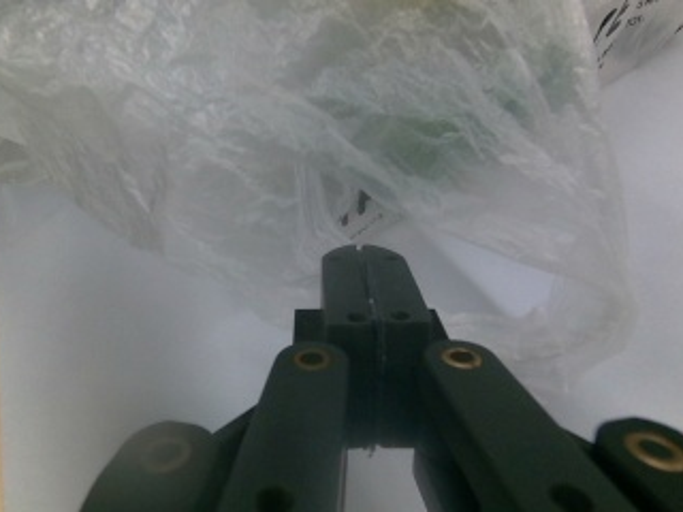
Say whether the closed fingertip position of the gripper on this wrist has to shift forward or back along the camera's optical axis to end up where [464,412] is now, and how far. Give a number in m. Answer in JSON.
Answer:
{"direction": "back", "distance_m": 0.052}

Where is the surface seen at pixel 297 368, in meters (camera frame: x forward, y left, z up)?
(0.069, 0.007, -0.017)

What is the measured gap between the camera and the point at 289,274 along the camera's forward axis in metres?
0.168

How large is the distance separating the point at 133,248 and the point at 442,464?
0.164 meters

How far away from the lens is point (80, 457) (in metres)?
0.142

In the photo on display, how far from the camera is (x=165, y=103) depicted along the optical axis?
158 millimetres

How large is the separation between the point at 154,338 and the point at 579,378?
0.137 m

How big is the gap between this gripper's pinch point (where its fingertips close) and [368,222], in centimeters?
6.0

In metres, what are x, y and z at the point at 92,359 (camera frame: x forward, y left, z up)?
(0.164, 0.091, -0.038)

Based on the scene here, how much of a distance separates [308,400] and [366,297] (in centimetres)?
3.1

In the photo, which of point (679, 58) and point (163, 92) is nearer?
point (163, 92)

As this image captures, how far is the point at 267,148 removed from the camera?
6.16 inches

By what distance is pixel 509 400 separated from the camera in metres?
0.063

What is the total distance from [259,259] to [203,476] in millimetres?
121

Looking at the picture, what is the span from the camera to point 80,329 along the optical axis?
17.2 centimetres

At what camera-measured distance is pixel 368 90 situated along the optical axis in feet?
0.470

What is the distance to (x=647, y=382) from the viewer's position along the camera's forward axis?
122 millimetres

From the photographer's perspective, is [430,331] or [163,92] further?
[163,92]

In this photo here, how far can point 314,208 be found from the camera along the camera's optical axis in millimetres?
163

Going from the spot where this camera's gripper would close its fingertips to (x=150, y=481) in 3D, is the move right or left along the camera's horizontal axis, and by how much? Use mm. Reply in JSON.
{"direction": "left", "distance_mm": 25}

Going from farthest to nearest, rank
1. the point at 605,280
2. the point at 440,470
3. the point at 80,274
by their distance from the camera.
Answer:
1. the point at 80,274
2. the point at 605,280
3. the point at 440,470

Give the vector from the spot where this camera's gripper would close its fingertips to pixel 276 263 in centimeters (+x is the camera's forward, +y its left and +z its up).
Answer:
(5.6, 2.7, 0.4)

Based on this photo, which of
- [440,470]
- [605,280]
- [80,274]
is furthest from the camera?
[80,274]

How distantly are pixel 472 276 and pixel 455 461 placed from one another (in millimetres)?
109

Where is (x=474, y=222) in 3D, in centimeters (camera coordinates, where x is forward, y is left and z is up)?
(16.7, -4.7, 1.2)

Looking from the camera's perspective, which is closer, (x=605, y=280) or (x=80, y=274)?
(x=605, y=280)

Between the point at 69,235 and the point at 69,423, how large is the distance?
89 millimetres
